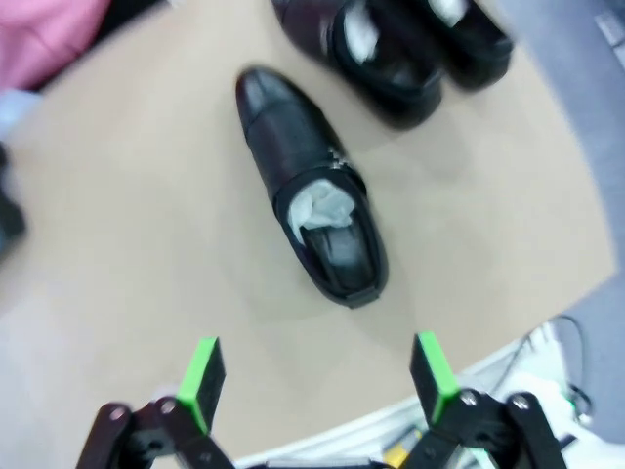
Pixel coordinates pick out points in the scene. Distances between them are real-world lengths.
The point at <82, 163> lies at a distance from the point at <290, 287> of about 31.8 cm.
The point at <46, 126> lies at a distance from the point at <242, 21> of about 32.0 cm.
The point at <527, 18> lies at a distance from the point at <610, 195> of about 89.4 cm.
